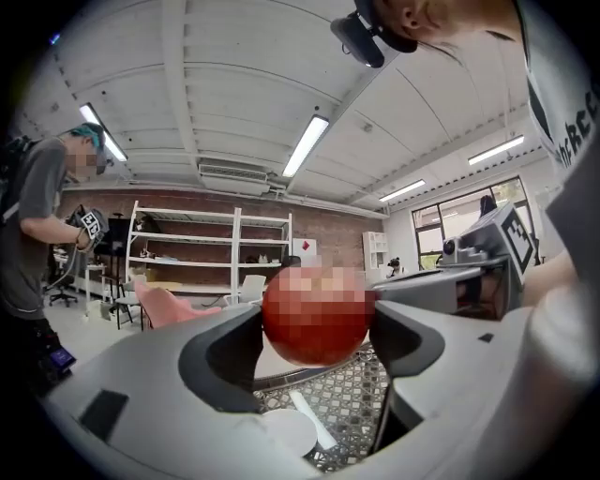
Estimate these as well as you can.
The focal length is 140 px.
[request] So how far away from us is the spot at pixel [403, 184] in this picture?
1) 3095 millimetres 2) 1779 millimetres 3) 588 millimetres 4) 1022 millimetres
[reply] 1)
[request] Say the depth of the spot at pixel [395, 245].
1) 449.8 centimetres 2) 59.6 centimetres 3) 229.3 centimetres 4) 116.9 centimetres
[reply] 1)
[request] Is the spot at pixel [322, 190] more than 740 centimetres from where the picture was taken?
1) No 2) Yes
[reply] 1)
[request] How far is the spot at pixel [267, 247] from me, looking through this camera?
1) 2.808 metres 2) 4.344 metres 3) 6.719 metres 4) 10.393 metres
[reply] 1)
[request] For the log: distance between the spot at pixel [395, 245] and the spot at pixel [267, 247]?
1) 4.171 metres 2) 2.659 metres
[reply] 1)
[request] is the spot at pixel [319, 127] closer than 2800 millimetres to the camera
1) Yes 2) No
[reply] 1)
